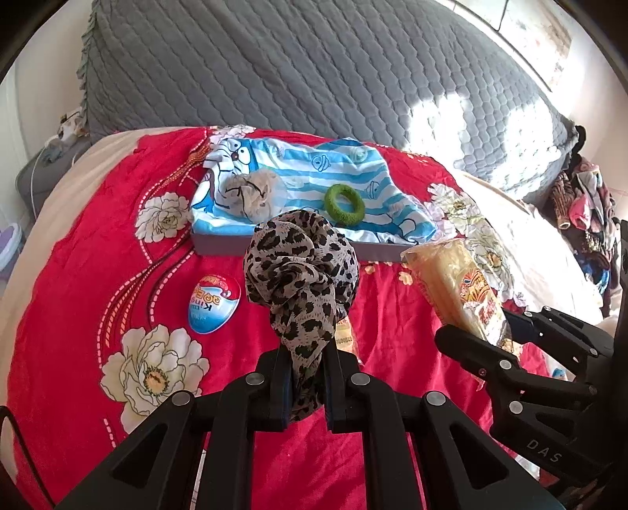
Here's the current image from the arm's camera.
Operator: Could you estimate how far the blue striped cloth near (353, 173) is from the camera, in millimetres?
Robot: 436 millimetres
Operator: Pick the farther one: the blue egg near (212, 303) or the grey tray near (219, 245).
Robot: the grey tray
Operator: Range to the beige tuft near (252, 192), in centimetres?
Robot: 31 centimetres
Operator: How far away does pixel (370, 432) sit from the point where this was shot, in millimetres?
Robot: 54 millimetres
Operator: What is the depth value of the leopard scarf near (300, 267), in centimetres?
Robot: 10 centimetres
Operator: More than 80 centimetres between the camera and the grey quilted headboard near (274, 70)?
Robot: no
